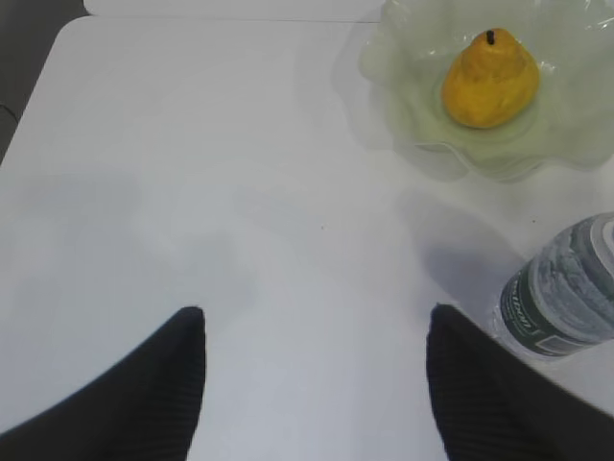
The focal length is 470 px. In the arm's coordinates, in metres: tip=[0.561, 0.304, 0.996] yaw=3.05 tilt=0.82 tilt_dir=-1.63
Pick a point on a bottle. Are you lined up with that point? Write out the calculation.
Bottle: pixel (554, 309)
Spot straight below the gripper: (321, 405)
Gap right in the image ≈ 0.122 m
Gap up in the image ≈ 0.040 m
Image right, in the arm's axes = (cos(yaw), sin(yaw)) = (cos(3.05), sin(3.05)) = (-0.996, 0.091)
Image up, in the arm's axes = (-sin(yaw), cos(yaw)) = (-0.091, -0.996)
Move = gap right · image right + gap up · image up = 0.122 · (-0.996, 0.091) + 0.040 · (-0.091, -0.996) = (-0.125, -0.029) m
Goal = tip + move = (0.561, 0.304) + (-0.125, -0.029) = (0.436, 0.275) m
Length of the move = √((-0.125)² + (-0.029)²) = 0.128 m
Lined up (within 0.02 m)? 0.128 ≥ 0.02, so no
